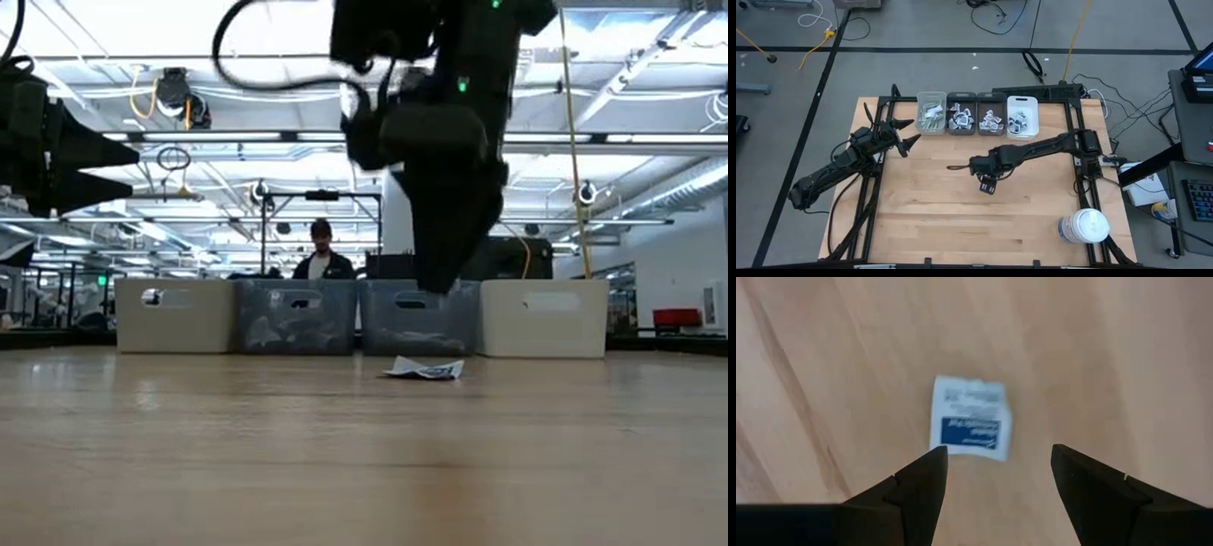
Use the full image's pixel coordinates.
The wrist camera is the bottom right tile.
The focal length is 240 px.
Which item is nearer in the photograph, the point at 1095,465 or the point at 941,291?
the point at 1095,465

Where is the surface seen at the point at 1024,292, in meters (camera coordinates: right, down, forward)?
(0.029, -0.070, 0.140)

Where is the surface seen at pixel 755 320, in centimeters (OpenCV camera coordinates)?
(-13.2, -5.5, 14.3)

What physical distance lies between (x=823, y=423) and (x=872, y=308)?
0.256 ft

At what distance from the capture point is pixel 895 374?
14.8 cm

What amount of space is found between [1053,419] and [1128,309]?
0.258 feet

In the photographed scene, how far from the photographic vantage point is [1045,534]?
16.4cm

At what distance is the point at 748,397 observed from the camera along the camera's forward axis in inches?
5.92

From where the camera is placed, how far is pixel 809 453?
156 millimetres

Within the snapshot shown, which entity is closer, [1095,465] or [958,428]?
[1095,465]

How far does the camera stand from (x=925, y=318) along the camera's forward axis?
143mm

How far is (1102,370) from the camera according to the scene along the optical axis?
14.8cm

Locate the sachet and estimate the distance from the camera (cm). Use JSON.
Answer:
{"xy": [969, 419], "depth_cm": 15.1}

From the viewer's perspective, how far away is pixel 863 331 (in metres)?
0.14

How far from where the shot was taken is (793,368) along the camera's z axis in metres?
0.15

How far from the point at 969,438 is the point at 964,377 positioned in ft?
0.13

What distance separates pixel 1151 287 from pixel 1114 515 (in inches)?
5.61
